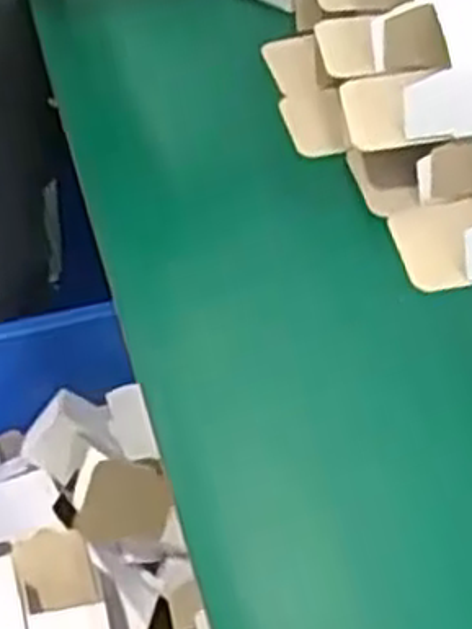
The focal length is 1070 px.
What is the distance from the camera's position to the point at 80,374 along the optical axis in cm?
118.4

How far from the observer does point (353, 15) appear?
68.6 centimetres

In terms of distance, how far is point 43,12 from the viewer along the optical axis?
3.084 feet

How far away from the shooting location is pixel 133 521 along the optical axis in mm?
939

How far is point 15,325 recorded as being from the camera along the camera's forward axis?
1112mm

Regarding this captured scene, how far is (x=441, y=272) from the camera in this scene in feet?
1.912

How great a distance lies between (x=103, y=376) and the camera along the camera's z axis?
1180 millimetres
